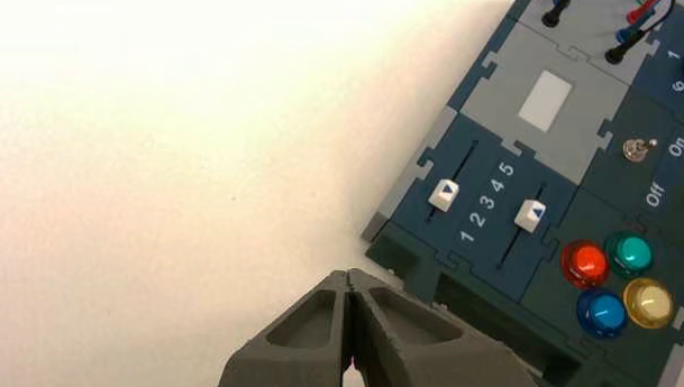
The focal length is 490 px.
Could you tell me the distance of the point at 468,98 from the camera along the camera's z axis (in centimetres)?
36.6

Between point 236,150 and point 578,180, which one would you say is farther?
point 236,150

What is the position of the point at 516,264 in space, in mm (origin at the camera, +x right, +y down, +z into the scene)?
(115, 47, 328)

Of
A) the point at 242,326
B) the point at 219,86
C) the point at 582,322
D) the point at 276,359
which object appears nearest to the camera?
the point at 276,359

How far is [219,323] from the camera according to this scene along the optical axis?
37.2 centimetres

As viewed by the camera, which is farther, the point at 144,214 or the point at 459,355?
the point at 144,214

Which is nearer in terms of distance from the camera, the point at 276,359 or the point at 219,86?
the point at 276,359

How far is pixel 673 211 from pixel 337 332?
1.150 ft

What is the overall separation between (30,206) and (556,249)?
403 millimetres

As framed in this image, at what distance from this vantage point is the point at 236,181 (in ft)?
1.347

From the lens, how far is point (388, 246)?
36.3 cm

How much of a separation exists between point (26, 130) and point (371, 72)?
1.016ft

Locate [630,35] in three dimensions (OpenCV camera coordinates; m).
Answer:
(0.224, -0.123, 0.391)

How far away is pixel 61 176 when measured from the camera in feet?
1.291

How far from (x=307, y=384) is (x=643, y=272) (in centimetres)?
33.3

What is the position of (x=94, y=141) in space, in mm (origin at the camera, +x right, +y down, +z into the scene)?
(-213, -45, 407)

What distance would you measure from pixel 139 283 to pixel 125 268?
0.056 feet

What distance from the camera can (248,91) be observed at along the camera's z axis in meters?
0.440

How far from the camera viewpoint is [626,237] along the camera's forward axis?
33.6 cm

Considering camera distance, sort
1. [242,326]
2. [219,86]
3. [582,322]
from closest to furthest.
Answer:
1. [582,322]
2. [242,326]
3. [219,86]

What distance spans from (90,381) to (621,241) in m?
0.390

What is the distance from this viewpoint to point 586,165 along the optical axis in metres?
0.359

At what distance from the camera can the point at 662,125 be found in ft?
1.239
